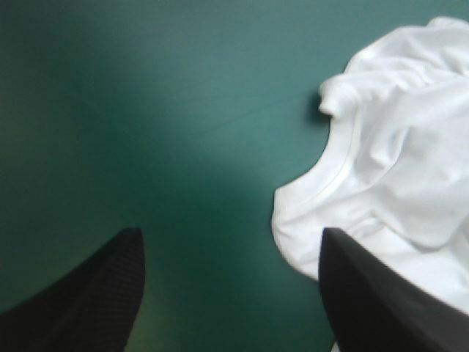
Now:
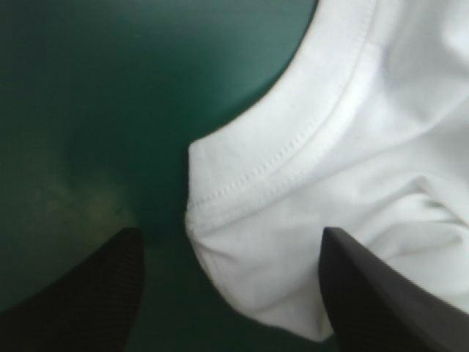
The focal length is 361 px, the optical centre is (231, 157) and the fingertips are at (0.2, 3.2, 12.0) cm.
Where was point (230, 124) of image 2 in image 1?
[292, 181]
